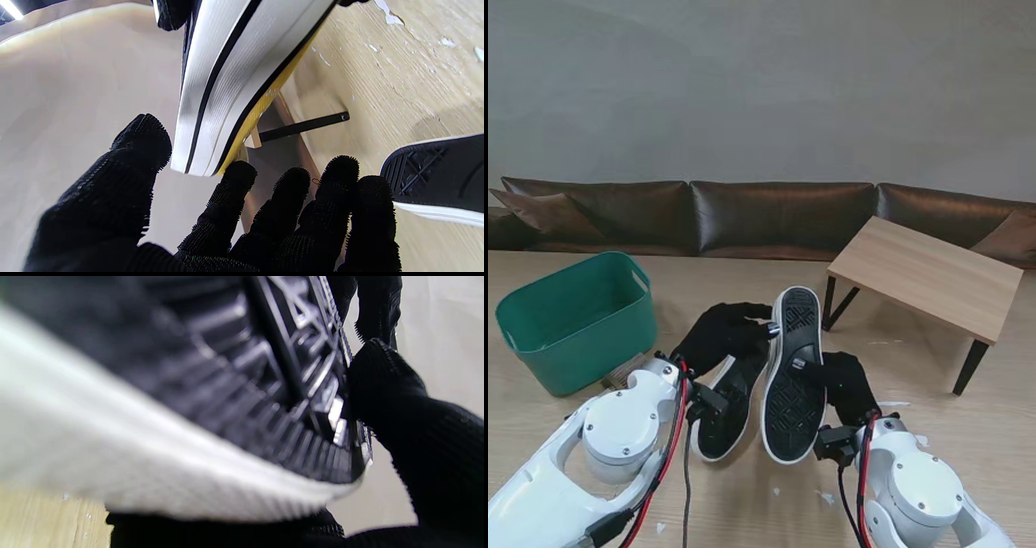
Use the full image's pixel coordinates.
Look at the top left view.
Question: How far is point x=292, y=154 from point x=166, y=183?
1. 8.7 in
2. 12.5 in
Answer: 2

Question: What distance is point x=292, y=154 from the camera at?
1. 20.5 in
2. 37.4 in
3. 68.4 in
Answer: 1

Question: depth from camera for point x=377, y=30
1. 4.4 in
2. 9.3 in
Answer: 2

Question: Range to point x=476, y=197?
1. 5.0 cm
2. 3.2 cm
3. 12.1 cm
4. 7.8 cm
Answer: 3

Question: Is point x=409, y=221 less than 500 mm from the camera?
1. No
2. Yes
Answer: 2

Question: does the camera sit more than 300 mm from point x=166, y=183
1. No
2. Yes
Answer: 2

